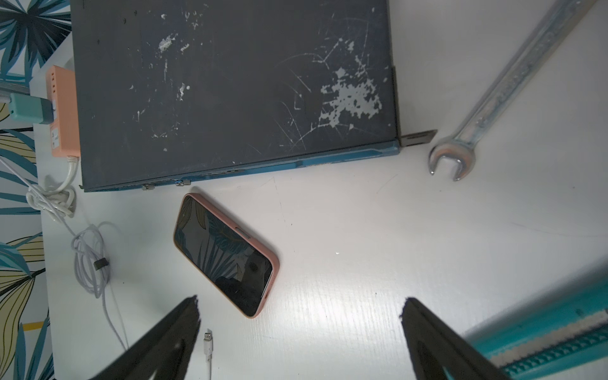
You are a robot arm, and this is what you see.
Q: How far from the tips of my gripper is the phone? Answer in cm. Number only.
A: 16.7
